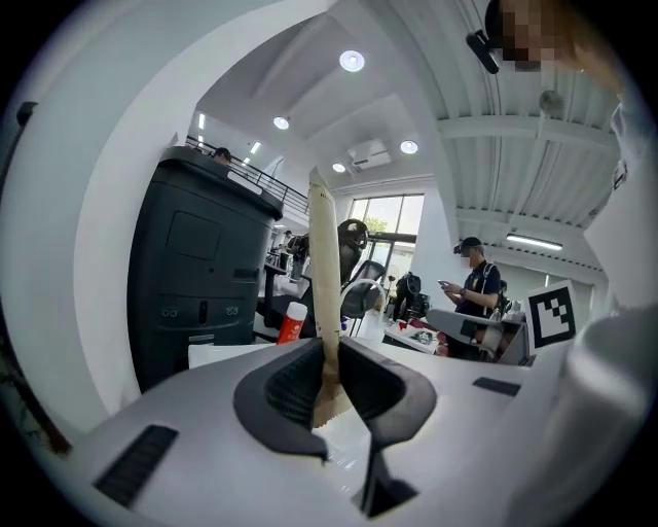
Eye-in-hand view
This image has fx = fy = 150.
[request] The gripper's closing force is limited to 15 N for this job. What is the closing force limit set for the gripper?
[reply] The closing force limit is 15 N.
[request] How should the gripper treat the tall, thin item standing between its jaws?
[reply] Hold it with a gentle, even squeeze and keep it upright so it doesn't crumple or slip.
[request] If I'm looking through this camera, how far away is the point at (461, 281)?
[reply] around 321 cm
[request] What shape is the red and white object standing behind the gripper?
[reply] It is roughly cylindrical.
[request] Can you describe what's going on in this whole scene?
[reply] This is a wide fisheye view of a bright indoor space with white walls, ceiling lights and a large window. Dark gripper jaws are in the foreground around a tall beige item, with a big dark cabinet-like object on the left. People are around the room, including one on the right in a dark top and headgear looking down at something in their hands.
[request] Looking at this photo, would you say the point at (427, 198) is nearer to the camera than the beige tube at (325, 271)?
[reply] no
